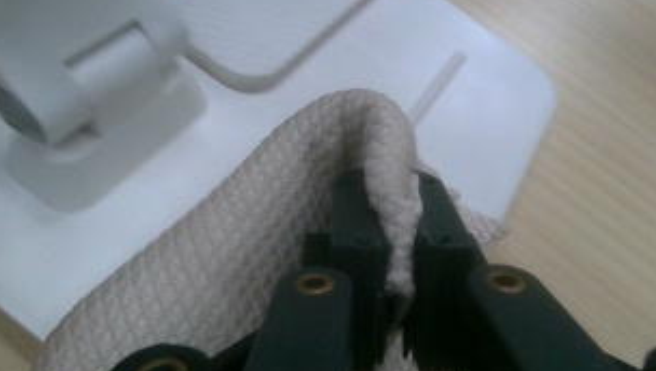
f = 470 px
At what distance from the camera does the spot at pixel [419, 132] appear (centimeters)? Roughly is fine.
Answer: 14 centimeters
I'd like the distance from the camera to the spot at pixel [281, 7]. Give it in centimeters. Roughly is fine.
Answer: 15 centimeters
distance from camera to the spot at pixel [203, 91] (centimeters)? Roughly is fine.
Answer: 12 centimeters
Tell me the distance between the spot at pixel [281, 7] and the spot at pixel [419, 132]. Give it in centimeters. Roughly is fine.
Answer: 6 centimeters
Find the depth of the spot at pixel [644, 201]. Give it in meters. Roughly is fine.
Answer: 0.18 meters
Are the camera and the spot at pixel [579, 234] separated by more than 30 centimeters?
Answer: no
